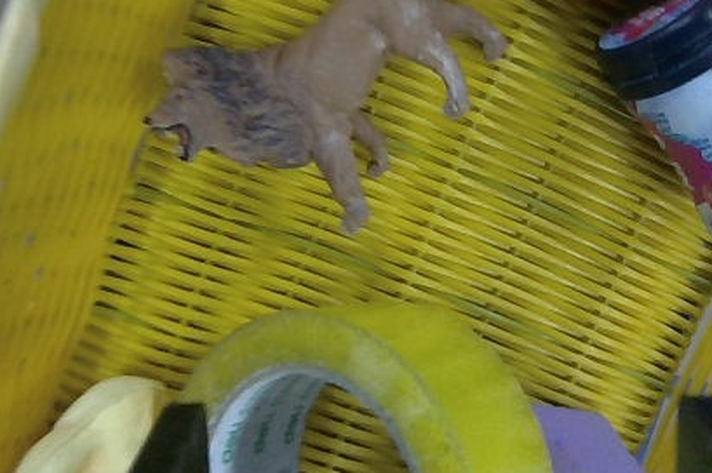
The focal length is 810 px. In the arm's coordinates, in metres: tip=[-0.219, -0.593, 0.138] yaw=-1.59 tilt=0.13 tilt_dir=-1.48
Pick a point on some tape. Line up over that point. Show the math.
Tape: at (453, 407)
Going straight down, the gripper lands at: (401, 338)
Gap right in the picture ≈ 0.011 m
Gap up in the picture ≈ -0.016 m
Picture right, in the arm's axes = (cos(yaw), sin(yaw)) = (cos(-1.59), sin(-1.59)) = (-0.019, -1.000)
Picture up, in the arm's axes = (-sin(yaw), cos(yaw)) = (1.000, -0.019)
Move = gap right × picture right + gap up × picture up = 0.011 × (-0.019, -1.000) + (-0.016) × (1.000, -0.019) = (-0.016, -0.011) m
New position = tip + move = (-0.219, -0.593) + (-0.016, -0.011) = (-0.235, -0.604) m
Distance to move = √((-0.016)² + (-0.011)²) = 0.019 m
Lined up before the move (within 0.02 m)? 0.019 < 0.02, so yes
